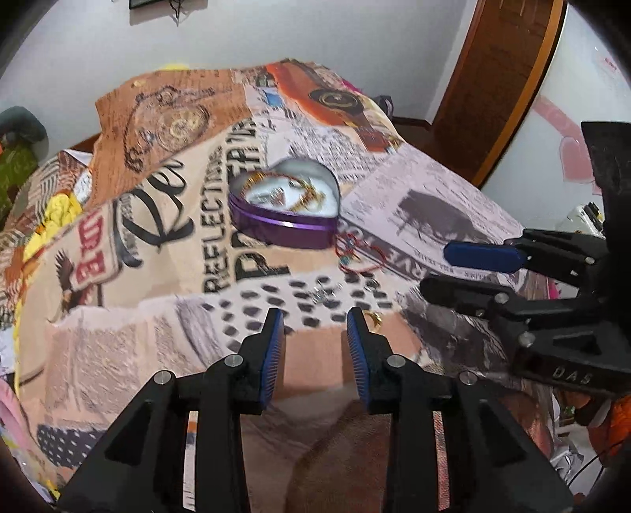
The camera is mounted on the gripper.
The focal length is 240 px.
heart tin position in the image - (284, 221)
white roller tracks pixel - White roller tracks not found
